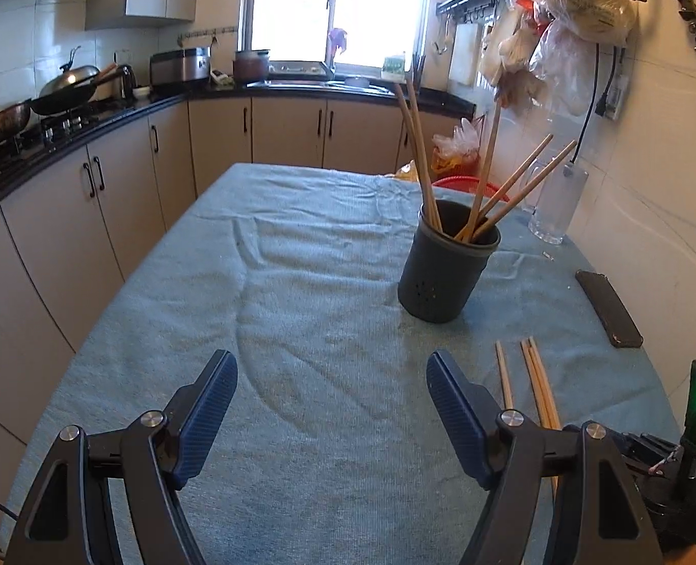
**Question:** Compute the depth of the dark utensil holder at pixel (448,269) in camera coordinates. Tell me briefly.
**Answer:** About 263 mm.

**Question:** How much more remote from the camera is the surface at (197,171) than the surface at (179,300)? Tell me briefly.
**Answer:** It's 1206 mm farther away.

**Question:** Now determine: the surface at (599,271) or the chopsticks at pixel (536,381), which is farther from the camera? Tell me briefly.
**Answer:** It's the surface at (599,271).

**Question:** Is the distance from the camera to the surface at (314,390) greater than the distance to the surface at (290,260)? Write 1 for yes and 0 for no.
**Answer:** 0

**Question:** How much distance separates the camera from the surface at (75,303)? Tell me briefly.
**Answer:** It's 729 mm away.

**Question:** What depth would a depth sensor at the camera report for the surface at (518,310)? Tell me briefly.
**Answer:** That's 338 mm.

**Question:** How far do you reckon the surface at (518,310) is from the dark utensil holder at pixel (448,269)? Tell me briefly.
**Answer:** Around 148 mm, point to point.

**Question:** how far is the surface at (314,390) from the chopsticks at pixel (536,381) in real life
Tell me briefly.
**Answer:** That's roughly 212 mm.

